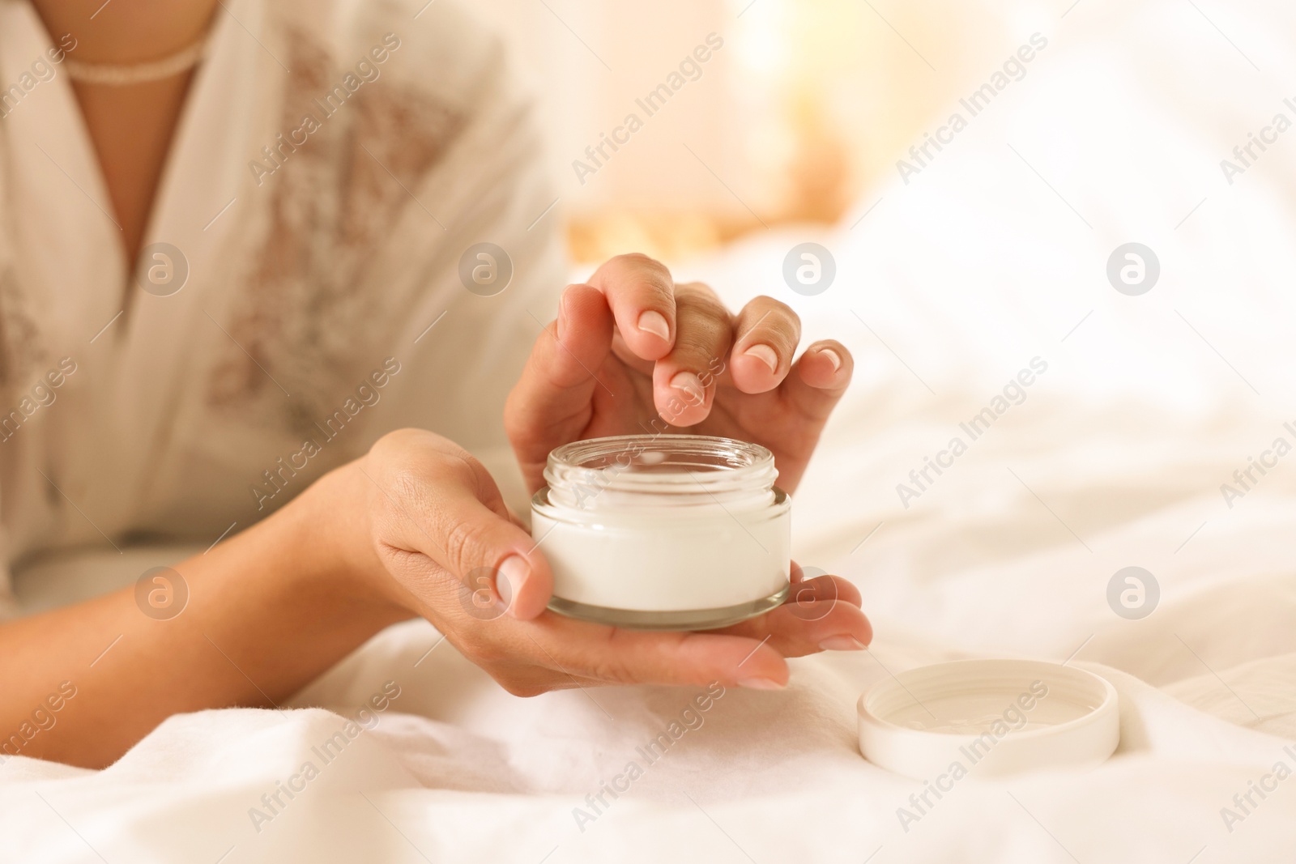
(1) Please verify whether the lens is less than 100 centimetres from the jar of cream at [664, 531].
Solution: Yes.
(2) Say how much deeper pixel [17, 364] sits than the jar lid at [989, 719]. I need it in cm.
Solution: ~18.7 centimetres.
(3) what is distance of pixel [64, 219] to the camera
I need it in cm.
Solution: ~62.3 centimetres.
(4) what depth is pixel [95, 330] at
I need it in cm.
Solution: ~64.5 centimetres.
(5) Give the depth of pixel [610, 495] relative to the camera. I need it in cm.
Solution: ~42.7 centimetres.
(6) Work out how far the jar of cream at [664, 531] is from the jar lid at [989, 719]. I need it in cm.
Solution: ~10.4 centimetres.
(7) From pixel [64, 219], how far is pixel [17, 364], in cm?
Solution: ~5.9 centimetres.
